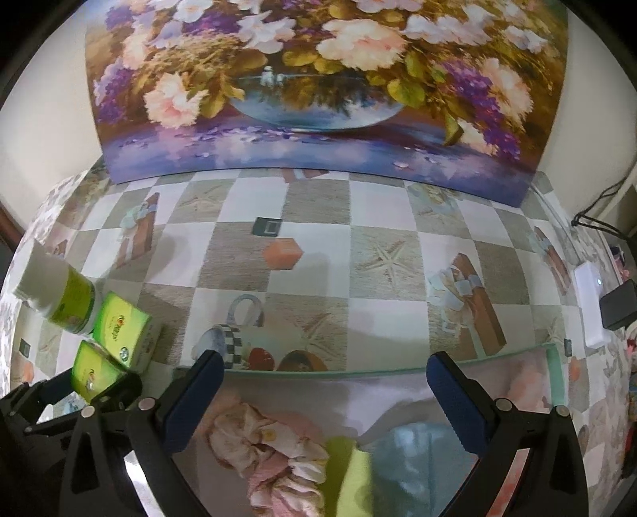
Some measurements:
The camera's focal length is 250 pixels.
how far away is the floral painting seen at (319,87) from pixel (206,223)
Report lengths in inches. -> 6.7 inches
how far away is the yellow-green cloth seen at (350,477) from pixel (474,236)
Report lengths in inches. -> 9.2 inches
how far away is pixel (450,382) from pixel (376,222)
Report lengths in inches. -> 6.3 inches
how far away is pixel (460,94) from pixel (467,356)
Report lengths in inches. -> 9.6 inches
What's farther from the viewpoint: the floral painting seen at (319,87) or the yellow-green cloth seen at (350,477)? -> The floral painting
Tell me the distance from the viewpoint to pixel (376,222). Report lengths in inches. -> 8.4 inches
